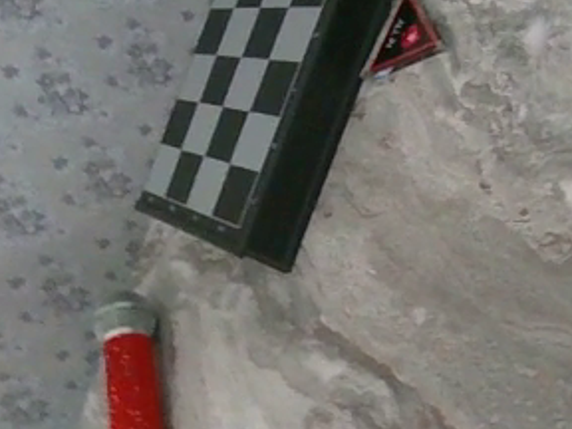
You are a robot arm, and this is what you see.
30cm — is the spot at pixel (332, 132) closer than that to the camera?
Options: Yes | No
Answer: No
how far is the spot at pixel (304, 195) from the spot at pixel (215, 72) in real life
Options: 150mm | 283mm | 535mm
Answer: 150mm
